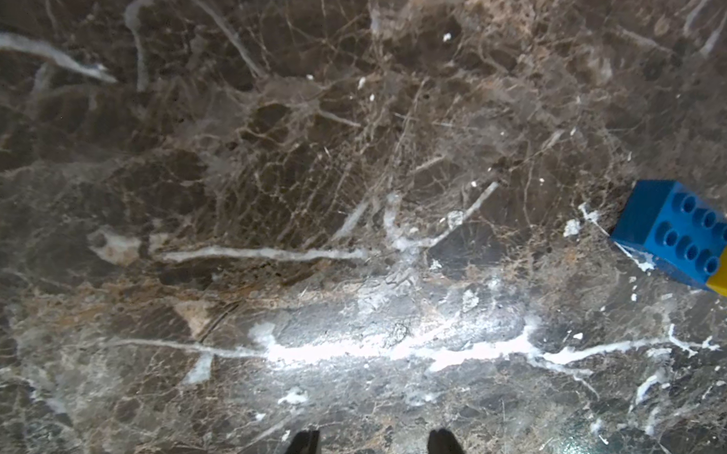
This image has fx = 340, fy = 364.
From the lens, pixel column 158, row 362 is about 14.0cm away.
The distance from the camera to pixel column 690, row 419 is 21.1cm.
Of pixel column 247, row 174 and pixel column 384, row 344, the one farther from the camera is pixel column 384, row 344.
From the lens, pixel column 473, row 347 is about 16.9cm away.
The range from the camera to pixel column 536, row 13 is 15.3cm.
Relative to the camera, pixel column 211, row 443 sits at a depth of 14.8cm.
